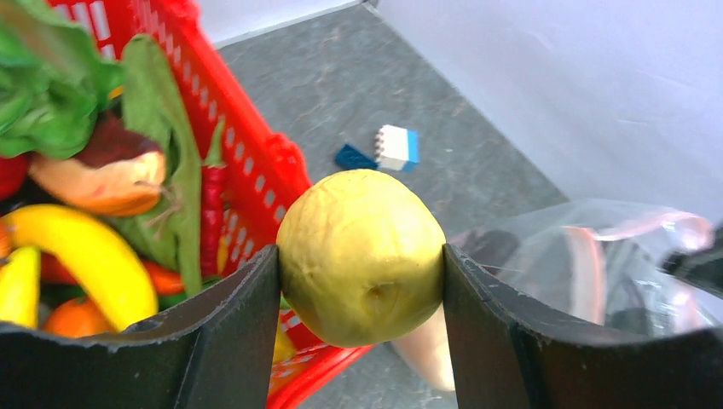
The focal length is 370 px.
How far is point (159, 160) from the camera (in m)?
0.265
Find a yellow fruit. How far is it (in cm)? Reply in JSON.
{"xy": [360, 238], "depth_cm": 12.0}
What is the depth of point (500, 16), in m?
0.674
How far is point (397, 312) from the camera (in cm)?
12.5
